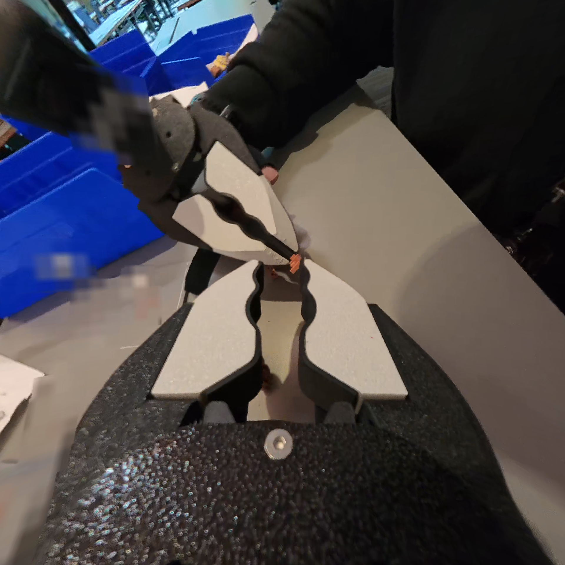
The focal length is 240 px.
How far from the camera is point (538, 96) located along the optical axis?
122 mm

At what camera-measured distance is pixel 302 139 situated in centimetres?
31.9

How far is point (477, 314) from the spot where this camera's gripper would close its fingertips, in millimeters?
134

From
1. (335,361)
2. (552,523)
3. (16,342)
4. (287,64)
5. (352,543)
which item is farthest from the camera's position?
(16,342)

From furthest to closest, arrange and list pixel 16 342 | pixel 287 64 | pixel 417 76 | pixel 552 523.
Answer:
pixel 16 342 → pixel 287 64 → pixel 417 76 → pixel 552 523

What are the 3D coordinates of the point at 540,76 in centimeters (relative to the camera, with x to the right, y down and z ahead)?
(13.1, -10.5, 12.0)

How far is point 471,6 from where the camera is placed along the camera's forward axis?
143mm

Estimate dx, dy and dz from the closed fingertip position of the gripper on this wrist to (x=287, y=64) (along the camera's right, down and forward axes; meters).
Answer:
(0.007, -0.237, 0.125)

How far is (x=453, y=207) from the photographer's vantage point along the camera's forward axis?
0.655ft

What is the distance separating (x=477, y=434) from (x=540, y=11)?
19.4 centimetres

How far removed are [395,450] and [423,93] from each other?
0.891 feet

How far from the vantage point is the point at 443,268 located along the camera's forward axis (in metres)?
0.18

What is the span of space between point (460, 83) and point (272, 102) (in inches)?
7.48

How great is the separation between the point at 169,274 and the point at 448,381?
26.7 centimetres

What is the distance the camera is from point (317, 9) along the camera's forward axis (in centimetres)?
25.4

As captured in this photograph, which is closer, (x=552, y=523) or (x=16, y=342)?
(x=552, y=523)

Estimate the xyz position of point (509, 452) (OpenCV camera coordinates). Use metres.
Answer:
(0.116, 0.087, 0.121)

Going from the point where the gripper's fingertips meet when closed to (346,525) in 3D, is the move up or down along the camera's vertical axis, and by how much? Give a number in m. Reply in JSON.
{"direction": "down", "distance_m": 0.051}

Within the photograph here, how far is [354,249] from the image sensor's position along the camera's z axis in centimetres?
21.0

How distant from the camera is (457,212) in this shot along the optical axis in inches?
7.72

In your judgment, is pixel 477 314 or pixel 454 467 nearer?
pixel 454 467

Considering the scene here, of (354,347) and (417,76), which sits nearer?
(354,347)

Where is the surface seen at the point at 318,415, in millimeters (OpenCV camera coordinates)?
(24, 87, 155)

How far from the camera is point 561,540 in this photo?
0.10 meters

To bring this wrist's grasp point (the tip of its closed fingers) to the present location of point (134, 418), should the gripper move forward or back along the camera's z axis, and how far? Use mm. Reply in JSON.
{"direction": "back", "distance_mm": 86}

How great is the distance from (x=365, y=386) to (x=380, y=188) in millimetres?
222

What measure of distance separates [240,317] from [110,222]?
10.43 inches
